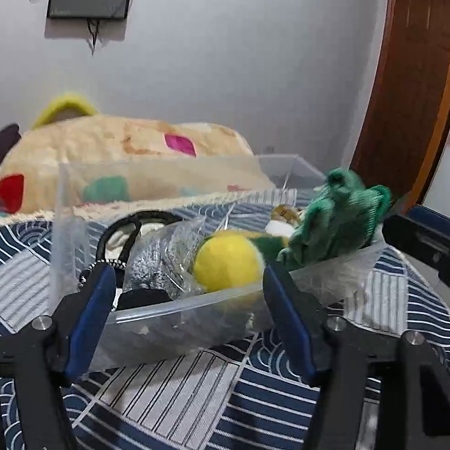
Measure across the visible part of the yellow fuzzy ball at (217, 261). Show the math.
Real span ≈ 4.1 cm
Endpoints: (193, 266), (260, 253)
Apparent span = √((260 − 193)² + (266 − 253)²) = 68 px
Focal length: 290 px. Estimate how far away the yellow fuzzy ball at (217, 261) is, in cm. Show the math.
Distance from the camera = focal length × real span ÷ apparent span = 290 × 4.1 ÷ 68 = 17.5 cm
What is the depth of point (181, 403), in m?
0.146
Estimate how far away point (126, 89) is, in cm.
139.7
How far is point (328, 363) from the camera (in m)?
0.062
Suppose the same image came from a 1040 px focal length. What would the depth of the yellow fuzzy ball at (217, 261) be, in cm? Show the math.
Distance from the camera = focal length × real span ÷ apparent span = 1040 × 4.1 ÷ 68 = 62.7 cm
